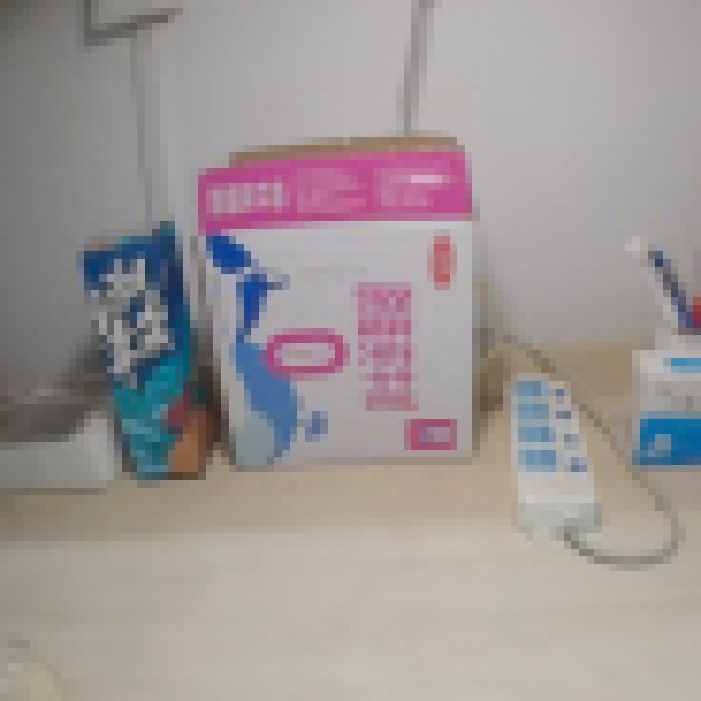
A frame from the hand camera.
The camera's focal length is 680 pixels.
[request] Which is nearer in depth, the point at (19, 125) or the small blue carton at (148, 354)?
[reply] small blue carton at (148, 354)
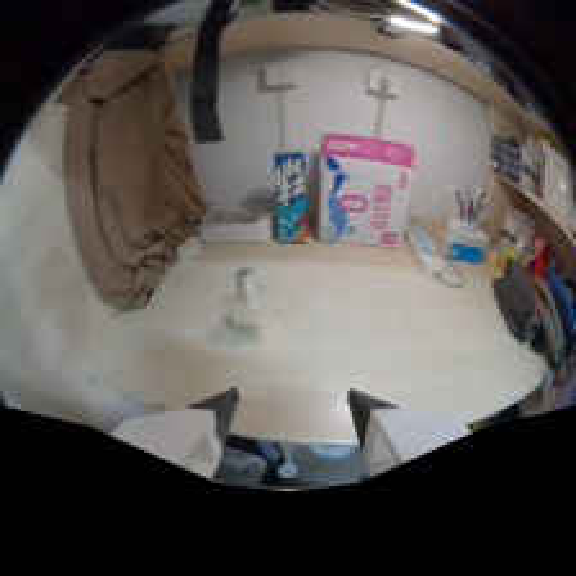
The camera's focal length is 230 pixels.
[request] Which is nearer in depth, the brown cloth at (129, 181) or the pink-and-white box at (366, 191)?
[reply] brown cloth
